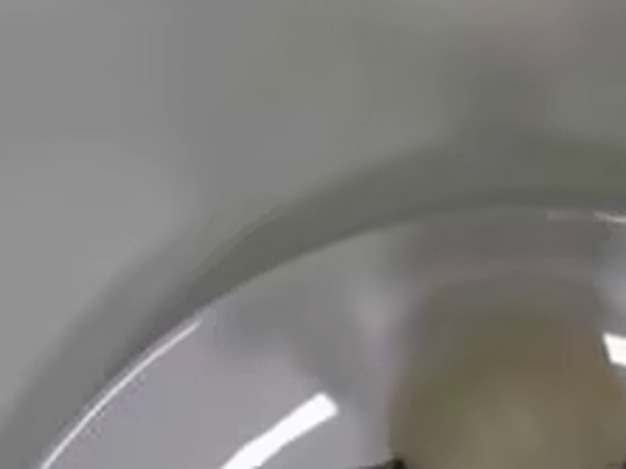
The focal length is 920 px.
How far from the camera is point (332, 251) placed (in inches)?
9.14

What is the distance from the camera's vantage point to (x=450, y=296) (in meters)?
0.234

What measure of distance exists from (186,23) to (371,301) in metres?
0.094

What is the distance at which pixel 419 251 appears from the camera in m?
0.232

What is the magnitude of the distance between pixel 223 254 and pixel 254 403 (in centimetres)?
4.3

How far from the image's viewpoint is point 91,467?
238mm

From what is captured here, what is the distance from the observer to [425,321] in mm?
235

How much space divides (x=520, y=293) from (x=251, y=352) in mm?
70

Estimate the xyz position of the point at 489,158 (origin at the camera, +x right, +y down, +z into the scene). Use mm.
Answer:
(50, -21, 253)

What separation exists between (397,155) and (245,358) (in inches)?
2.71

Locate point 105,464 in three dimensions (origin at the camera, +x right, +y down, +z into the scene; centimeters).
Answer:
(-5.0, 5.7, 23.8)

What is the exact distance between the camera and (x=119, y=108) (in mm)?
263

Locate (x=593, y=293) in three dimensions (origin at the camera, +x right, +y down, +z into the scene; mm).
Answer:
(74, 15, 232)

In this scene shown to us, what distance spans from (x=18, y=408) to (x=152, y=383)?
46mm

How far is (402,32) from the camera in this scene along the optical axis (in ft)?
0.845

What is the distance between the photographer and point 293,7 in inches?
10.27

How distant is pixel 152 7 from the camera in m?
0.264
